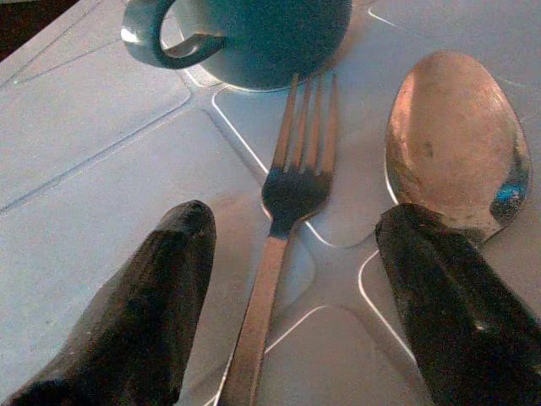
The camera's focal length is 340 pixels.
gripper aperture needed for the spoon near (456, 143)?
4.5 cm
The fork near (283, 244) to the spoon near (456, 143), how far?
6.1 cm
